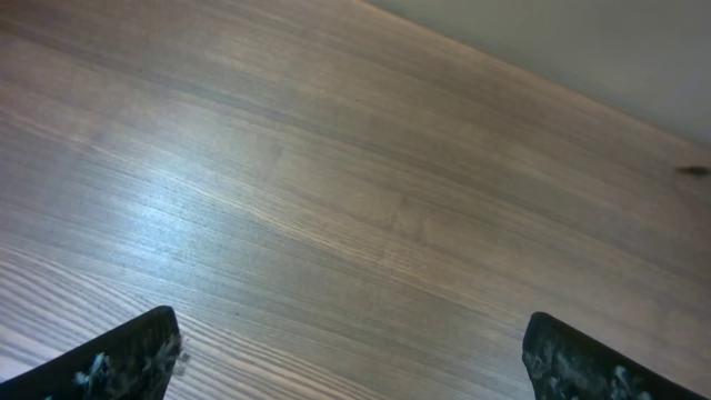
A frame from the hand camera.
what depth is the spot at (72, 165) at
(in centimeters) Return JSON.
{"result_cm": 40.9}

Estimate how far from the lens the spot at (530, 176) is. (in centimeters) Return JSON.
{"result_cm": 50.9}

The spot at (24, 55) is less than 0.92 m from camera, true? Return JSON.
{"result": true}

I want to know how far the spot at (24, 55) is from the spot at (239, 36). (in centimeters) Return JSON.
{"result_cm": 25.9}

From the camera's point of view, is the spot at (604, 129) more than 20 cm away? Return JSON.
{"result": true}

